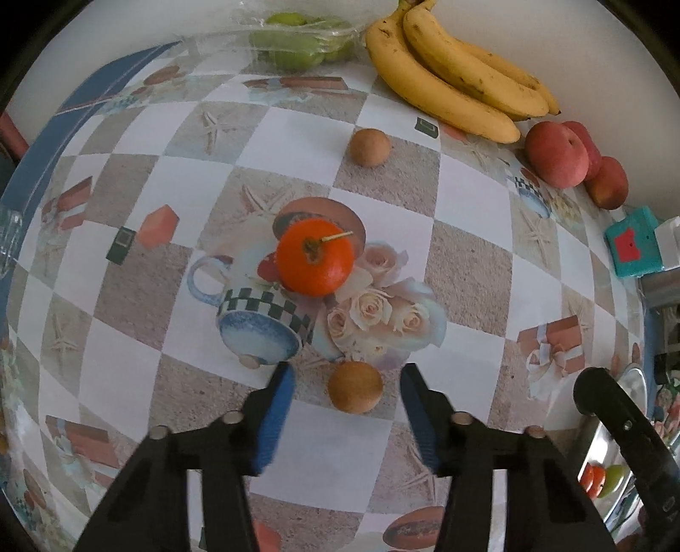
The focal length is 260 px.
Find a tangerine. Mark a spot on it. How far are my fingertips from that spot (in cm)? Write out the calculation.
Where the fingertips would meet: at (344, 366), depth: about 13.1 cm
Tangerine: at (313, 267), depth: about 11.0 cm
Ahead = object depth - fingertip depth = 11.0 - 13.1 = -2.1 cm
Right of the fingertips: about -1.3 cm
Down from the fingertips: about -4.8 cm
Total distance = sqrt(ahead^2 + right^2 + down^2) = sqrt((-2.1)^2 + (-1.3)^2 + (-4.8)^2) = 5.4 cm
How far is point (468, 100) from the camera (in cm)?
15.5
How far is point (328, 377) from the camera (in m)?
0.13
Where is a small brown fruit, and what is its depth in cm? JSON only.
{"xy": [369, 146], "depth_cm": 13.7}
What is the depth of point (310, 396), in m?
0.13
